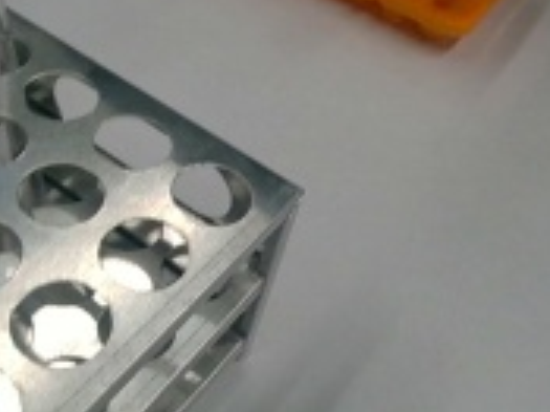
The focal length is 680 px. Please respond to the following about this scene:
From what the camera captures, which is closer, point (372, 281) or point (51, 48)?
point (51, 48)

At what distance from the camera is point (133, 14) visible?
12.63 inches

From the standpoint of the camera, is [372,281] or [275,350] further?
[372,281]

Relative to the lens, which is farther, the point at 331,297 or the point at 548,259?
the point at 548,259

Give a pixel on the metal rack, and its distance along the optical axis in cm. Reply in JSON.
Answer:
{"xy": [102, 250], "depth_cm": 14.1}

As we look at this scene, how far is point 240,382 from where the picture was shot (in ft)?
0.682

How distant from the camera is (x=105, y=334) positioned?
127mm

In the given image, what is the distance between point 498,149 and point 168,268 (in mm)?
210

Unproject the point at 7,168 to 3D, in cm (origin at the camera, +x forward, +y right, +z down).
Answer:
(14.7, -5.9, -0.8)

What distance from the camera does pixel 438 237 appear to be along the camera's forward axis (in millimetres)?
267

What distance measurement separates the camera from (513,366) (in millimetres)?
234

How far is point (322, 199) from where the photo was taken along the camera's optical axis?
26.6 cm

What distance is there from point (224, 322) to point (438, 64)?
0.725ft

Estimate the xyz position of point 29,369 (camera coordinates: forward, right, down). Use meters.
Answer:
(0.118, -0.043, 0.029)

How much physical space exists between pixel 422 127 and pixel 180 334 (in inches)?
7.14

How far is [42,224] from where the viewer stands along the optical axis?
143 millimetres

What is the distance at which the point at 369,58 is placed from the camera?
336 millimetres

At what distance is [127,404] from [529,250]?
0.599ft
